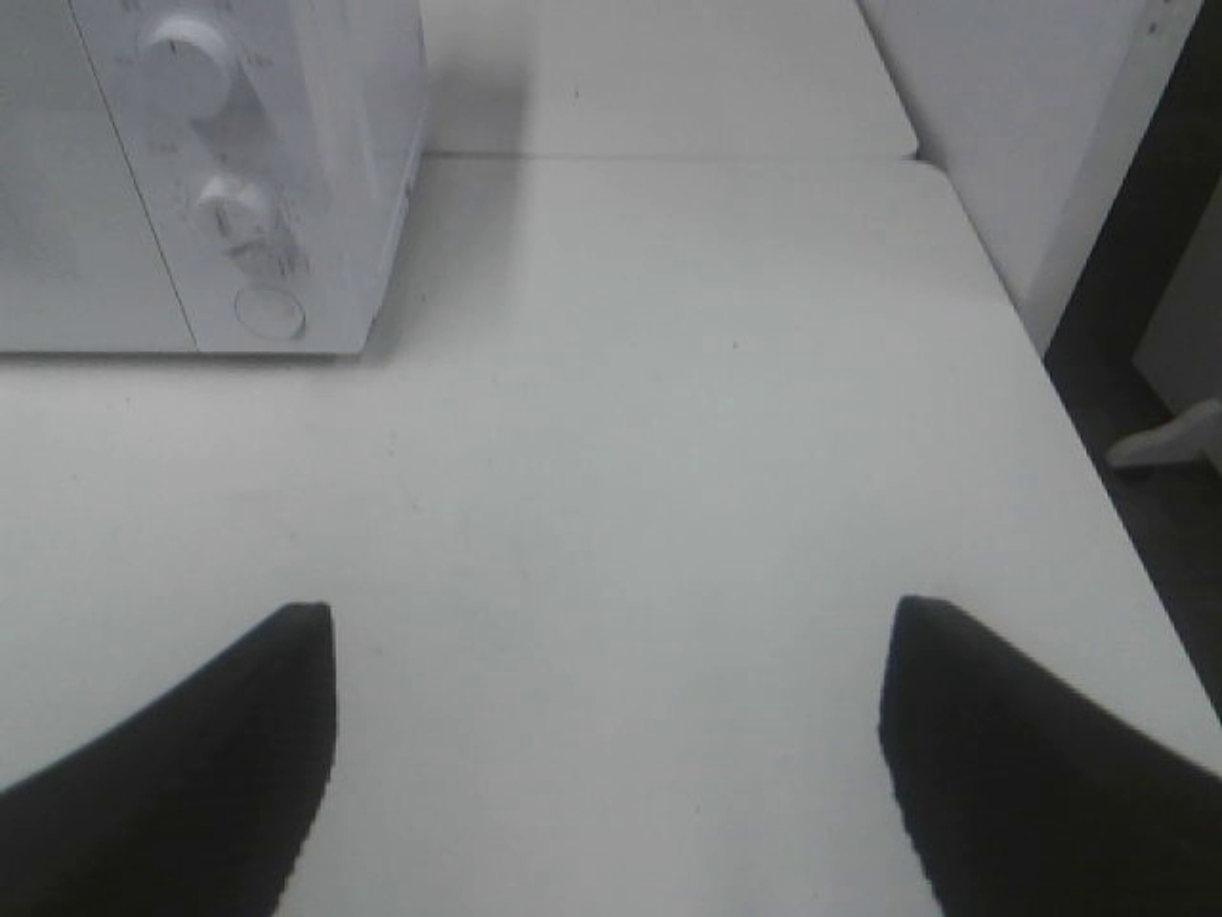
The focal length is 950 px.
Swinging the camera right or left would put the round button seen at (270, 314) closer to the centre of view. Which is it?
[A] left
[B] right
A
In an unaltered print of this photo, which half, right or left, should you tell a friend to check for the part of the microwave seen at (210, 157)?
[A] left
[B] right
A
